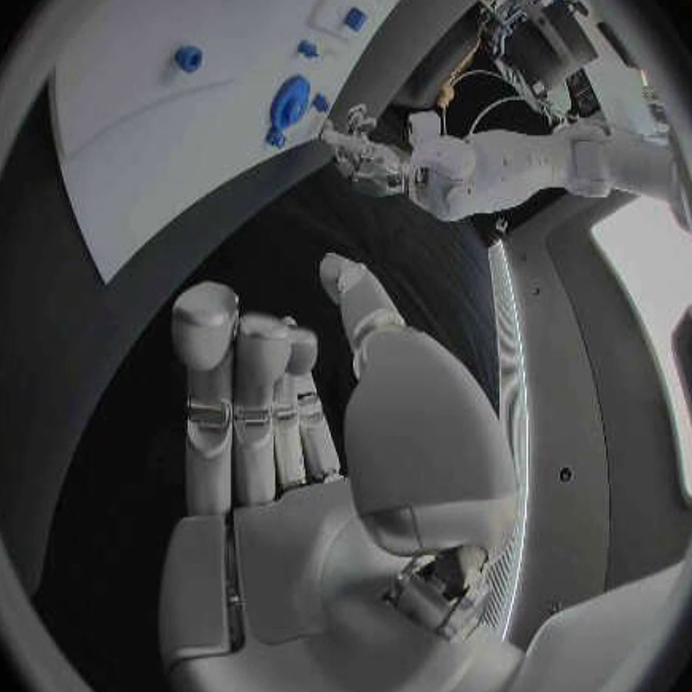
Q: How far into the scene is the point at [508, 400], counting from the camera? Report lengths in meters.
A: approximately 1.363 meters
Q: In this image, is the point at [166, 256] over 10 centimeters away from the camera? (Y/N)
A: Y
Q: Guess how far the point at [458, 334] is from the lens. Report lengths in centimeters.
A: approximately 128.8 centimeters
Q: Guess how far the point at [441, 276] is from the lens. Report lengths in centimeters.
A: approximately 137.9 centimeters
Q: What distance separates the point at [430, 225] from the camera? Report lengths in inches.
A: approximately 61.5 inches
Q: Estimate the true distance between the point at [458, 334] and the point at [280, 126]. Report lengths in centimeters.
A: approximately 136.4 centimeters
